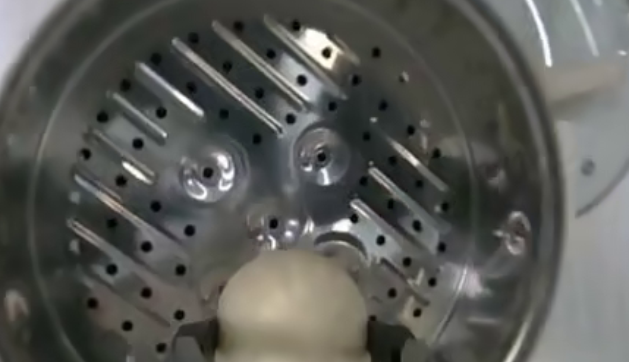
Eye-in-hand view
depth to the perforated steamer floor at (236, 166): 11.7 in
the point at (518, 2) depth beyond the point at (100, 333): 10.2 in
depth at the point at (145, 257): 10.8 in
